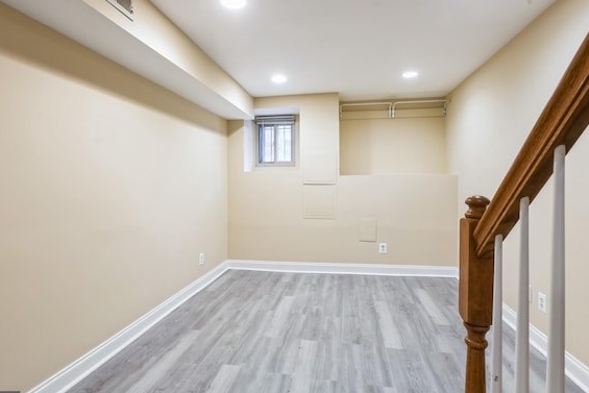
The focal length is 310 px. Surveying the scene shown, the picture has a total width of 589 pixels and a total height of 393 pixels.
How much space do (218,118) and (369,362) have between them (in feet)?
11.1

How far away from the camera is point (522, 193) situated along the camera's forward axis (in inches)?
28.4

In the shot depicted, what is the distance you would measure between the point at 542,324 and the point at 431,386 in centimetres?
110

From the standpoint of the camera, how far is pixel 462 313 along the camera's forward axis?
0.96 m

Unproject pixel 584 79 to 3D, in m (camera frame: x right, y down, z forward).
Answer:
(0.50, -0.20, 0.56)

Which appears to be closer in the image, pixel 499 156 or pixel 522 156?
pixel 522 156

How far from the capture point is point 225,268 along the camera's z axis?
4472mm

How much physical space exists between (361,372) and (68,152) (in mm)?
2343

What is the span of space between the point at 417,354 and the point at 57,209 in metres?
2.59

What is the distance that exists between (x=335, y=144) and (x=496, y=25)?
219cm

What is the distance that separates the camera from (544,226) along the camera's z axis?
2.29 m

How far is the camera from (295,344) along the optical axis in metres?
2.44

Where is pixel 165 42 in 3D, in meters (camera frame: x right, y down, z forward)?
(-0.95, -1.13, 2.24)

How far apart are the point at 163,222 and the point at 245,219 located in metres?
1.75

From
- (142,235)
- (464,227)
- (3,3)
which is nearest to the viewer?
(464,227)

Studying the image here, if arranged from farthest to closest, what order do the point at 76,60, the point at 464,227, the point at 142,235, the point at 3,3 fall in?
1. the point at 142,235
2. the point at 76,60
3. the point at 3,3
4. the point at 464,227

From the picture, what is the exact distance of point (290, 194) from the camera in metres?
4.47

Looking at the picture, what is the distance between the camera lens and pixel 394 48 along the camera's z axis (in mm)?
2877

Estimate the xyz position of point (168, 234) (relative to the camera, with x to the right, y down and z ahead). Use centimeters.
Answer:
(-122, 36, 298)

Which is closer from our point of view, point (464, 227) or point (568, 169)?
point (464, 227)

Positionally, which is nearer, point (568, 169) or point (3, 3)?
point (3, 3)

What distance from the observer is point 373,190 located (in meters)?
4.35

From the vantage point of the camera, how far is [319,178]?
4387 mm
